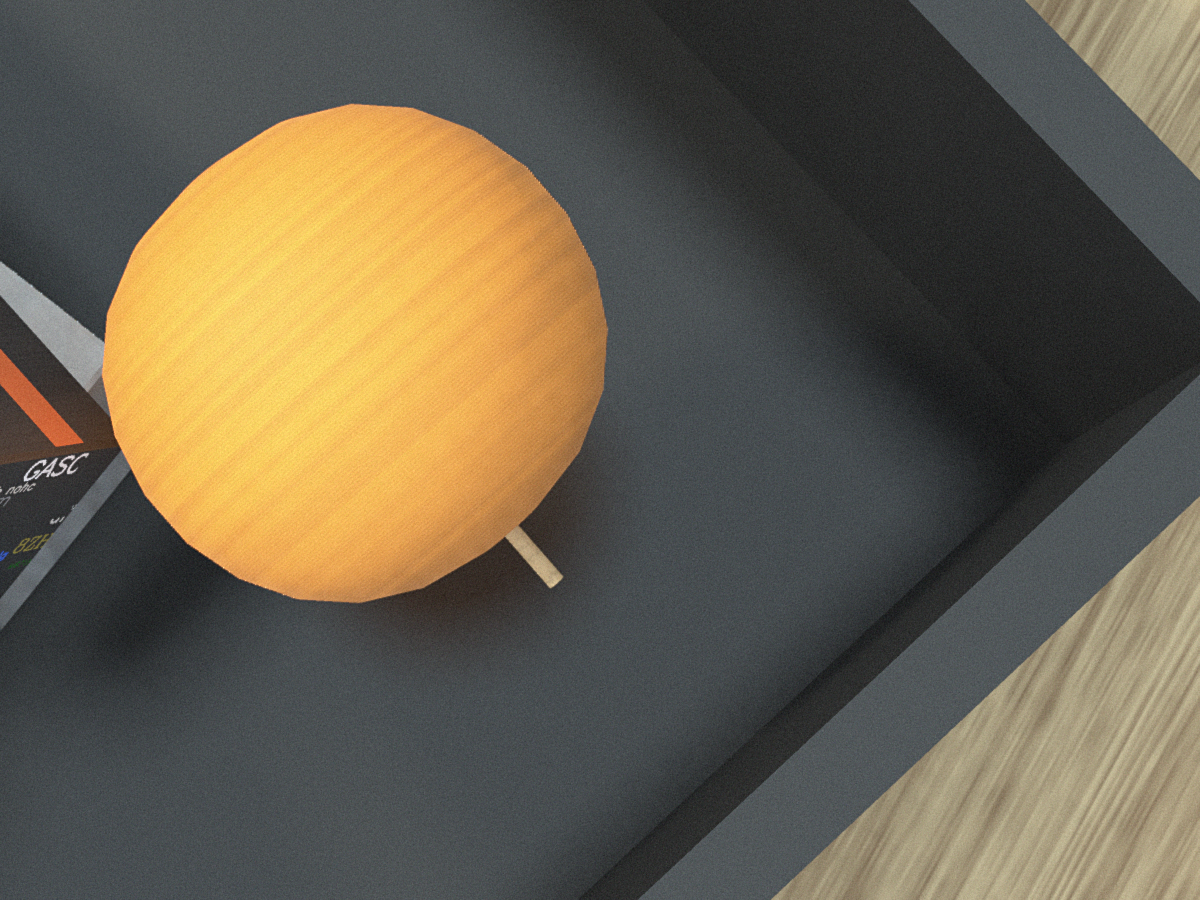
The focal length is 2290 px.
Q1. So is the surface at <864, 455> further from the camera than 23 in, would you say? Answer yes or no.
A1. no

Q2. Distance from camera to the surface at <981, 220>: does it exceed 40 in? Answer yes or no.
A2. no

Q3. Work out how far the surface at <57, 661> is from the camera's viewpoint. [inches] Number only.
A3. 16.7

